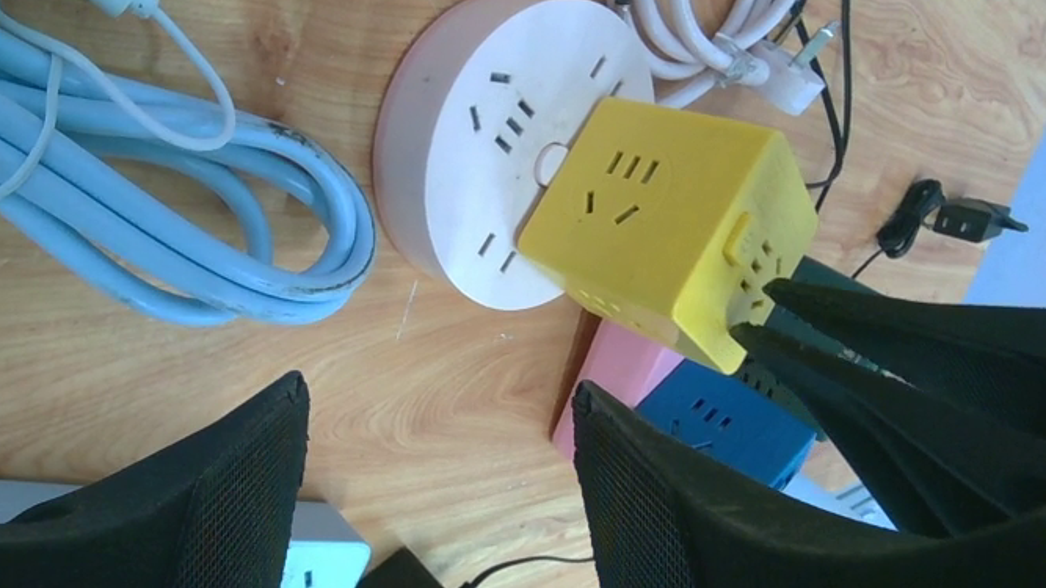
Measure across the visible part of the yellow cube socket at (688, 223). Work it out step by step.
Actual size ≈ 7.2 cm
Opposite edges: (569, 154), (780, 276)
Size in pixels = √((780 - 569)² + (276 - 154)²) = 244 px
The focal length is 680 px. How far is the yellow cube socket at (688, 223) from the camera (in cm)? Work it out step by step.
Distance = focal length × actual size / size in pixels = 680 × 7.2 / 244 = 20.1 cm
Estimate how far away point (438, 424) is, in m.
0.275
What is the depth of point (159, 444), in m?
0.202
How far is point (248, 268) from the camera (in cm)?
16.0
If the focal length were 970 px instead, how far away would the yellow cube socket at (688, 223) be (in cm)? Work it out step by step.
Distance = focal length × actual size / size in pixels = 970 × 7.2 / 244 = 28.6 cm
